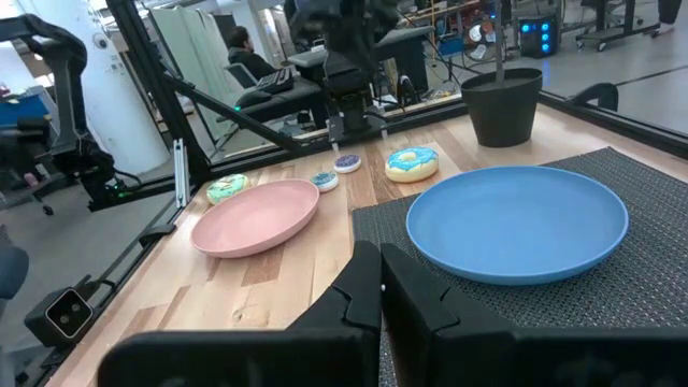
The approach-axis offset between the TCP and the light blue donut near (426,155) is 42.2 centimetres.
The approach-axis offset between the TCP and the blue plate near (512,225) is 23.3 centimetres.
Relative to my fingers, the light blue donut near (426,155) is on my right.
In the left-right direction, the blue plate near (512,225) is displaced from the claw by 16.0 centimetres right.
